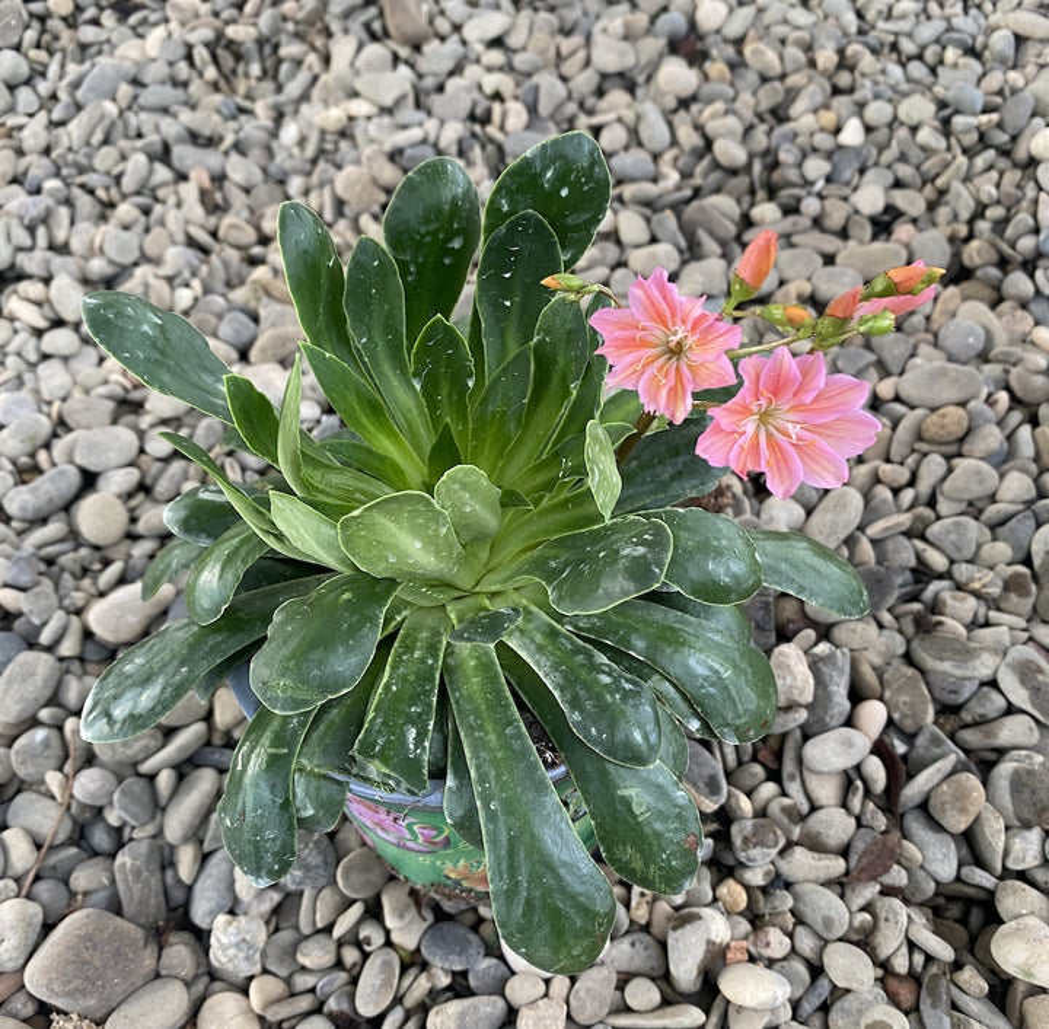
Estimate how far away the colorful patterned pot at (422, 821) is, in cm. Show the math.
Opposite edges: (246, 717), (586, 810)
Actual size ≈ 9.8 cm
Size in pixels = √((586 - 246)² + (810 - 717)²) = 352 px
Focal length ≈ 1070 px
Depth = focal length × actual size / size in pixels = 1070 × 9.8 / 352 = 29.8 cm
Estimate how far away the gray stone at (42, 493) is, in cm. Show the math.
Opposite edges: (5, 513), (82, 475)
Actual size ≈ 3.4 cm
Size in pixels = √((82 - 5)² + (513 - 475)²) = 86 px
Depth = focal length × actual size / size in pixels = 1070 × 3.4 / 86 = 42.3 cm
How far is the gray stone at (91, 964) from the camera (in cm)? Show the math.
Opposite edges: (47, 935), (143, 985)
Actual size ≈ 3.3 cm
Size in pixels = √((143 - 47)² + (985 - 935)²) = 108 px
Depth = focal length × actual size / size in pixels = 1070 × 3.3 / 108 = 32.7 cm
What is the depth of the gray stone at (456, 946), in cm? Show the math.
Opposite edges: (419, 946), (484, 946)
Actual size ≈ 2.0 cm
Size in pixels = 484 - 419 = 65 px
Depth = focal length × actual size / size in pixels = 1070 × 2.0 / 65 = 32.9 cm
